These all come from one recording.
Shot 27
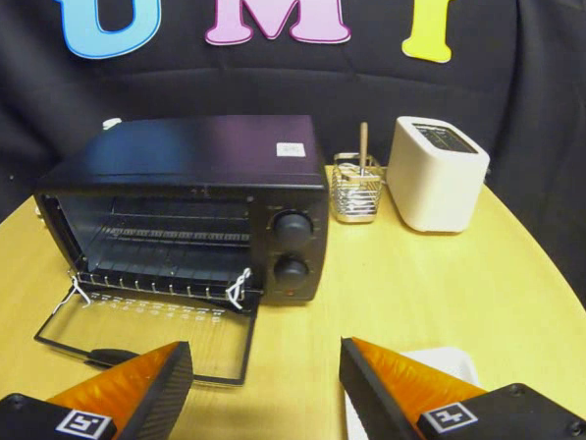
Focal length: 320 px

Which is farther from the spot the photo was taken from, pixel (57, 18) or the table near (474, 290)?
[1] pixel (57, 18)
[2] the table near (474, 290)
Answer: 1
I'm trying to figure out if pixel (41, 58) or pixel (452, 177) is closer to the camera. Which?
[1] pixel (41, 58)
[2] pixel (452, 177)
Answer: 2
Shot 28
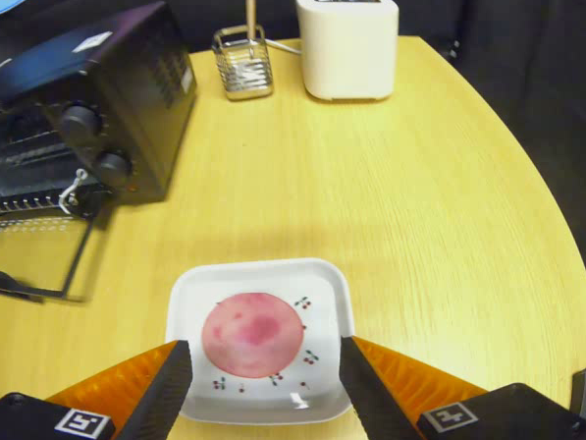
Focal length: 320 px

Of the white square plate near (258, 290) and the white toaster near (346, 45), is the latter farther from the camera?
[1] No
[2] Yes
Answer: 2
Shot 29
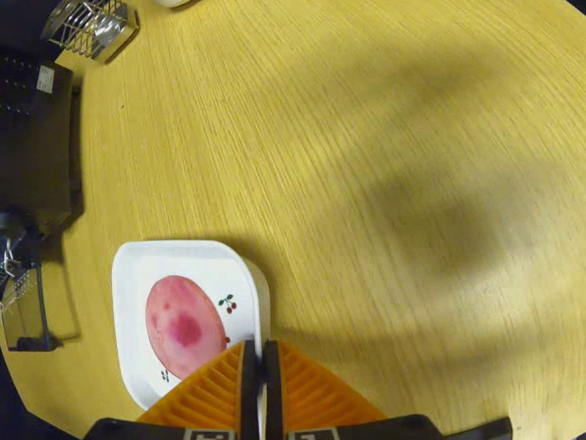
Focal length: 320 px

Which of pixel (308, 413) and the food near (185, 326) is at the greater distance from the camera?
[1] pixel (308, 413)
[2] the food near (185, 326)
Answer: 2
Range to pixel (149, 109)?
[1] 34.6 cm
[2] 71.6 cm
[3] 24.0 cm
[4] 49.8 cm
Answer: 3
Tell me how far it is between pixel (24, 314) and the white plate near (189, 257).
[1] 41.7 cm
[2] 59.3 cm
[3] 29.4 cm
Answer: 1
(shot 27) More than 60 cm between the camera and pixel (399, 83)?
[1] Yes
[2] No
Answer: 1
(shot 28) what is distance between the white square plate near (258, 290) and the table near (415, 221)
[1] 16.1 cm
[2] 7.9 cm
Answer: 1
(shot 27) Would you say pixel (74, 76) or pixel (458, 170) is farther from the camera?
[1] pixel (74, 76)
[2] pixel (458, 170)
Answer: 1
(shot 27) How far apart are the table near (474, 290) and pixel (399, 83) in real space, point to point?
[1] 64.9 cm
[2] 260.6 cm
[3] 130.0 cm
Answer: 1
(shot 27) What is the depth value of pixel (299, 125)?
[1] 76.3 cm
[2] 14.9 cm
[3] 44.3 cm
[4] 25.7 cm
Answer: 3
